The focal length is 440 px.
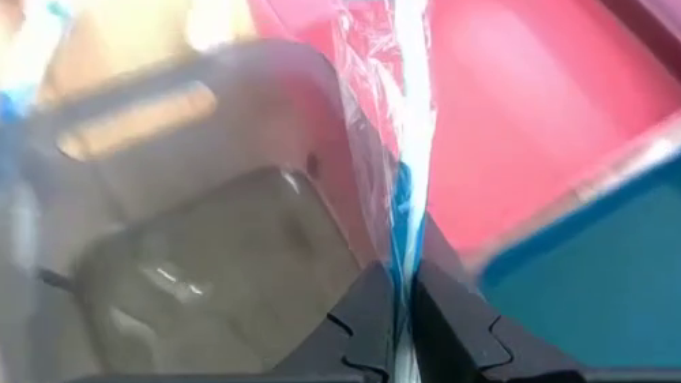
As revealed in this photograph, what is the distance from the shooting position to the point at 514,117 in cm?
26.2

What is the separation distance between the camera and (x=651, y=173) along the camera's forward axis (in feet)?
0.770

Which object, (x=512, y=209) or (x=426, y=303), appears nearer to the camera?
(x=426, y=303)

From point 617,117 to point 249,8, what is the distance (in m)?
0.238

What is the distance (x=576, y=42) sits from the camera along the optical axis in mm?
291

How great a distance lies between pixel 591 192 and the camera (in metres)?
0.168

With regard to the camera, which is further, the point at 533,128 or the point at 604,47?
the point at 604,47

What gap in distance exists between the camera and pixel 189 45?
10.47 inches

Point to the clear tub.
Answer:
[192, 252]

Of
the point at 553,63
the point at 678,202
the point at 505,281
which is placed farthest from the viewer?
the point at 553,63

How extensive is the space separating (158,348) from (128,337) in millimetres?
14

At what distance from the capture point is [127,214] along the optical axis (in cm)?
21.7

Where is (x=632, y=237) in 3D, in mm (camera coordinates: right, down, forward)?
(160, 25, 232)

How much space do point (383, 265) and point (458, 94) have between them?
19.2 cm

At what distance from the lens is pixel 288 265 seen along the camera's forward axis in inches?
8.33

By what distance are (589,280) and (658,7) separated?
0.640 ft

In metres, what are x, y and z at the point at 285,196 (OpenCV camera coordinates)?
(-0.027, 0.003, 0.224)

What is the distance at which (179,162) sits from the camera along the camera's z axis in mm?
229
